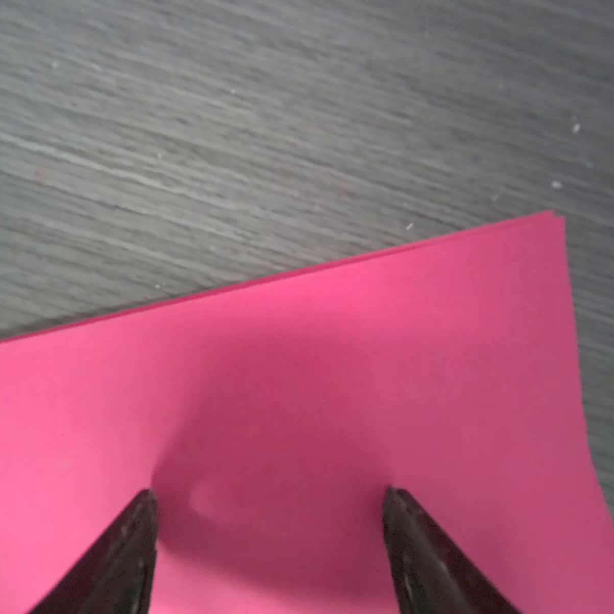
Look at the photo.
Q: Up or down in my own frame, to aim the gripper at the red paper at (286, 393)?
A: Move the gripper up.
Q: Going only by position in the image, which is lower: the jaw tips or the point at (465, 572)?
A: The point at (465, 572) is lower in the image.
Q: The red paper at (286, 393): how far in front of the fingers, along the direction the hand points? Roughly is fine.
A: Close to 9 mm.
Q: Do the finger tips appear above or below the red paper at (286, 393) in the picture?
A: The finger tips appear below the red paper at (286, 393) in the picture.
